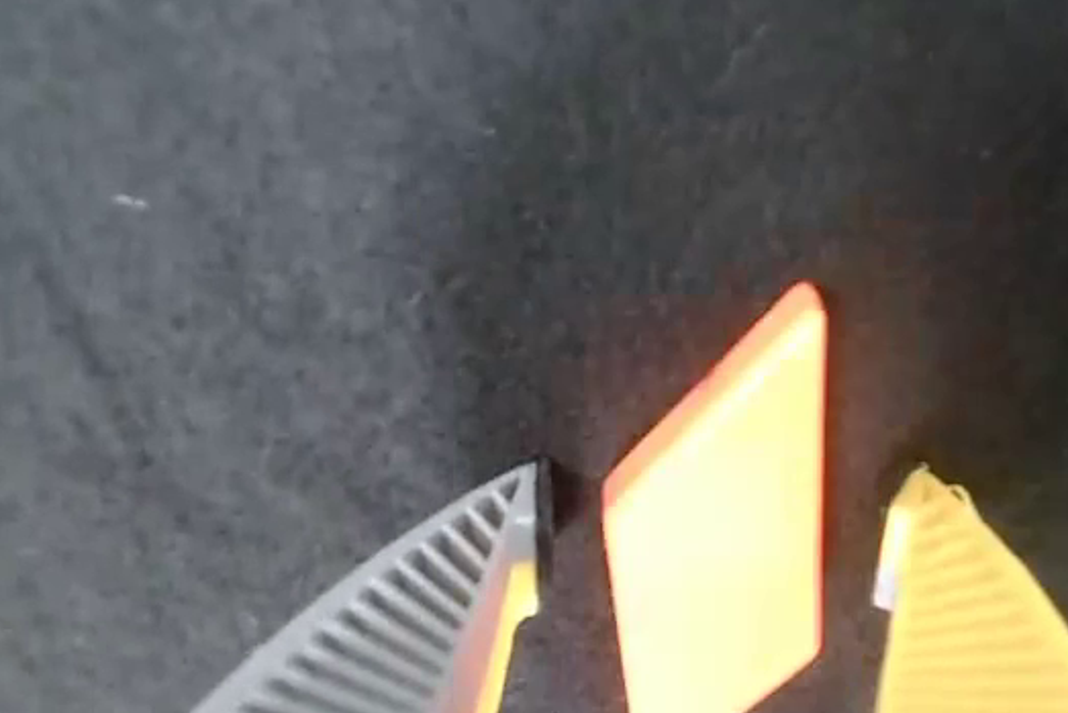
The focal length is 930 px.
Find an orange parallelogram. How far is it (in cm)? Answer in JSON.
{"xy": [713, 501], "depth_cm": 10.7}
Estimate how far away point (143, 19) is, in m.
0.079
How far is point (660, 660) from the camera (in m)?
0.117
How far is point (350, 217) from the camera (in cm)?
8.9
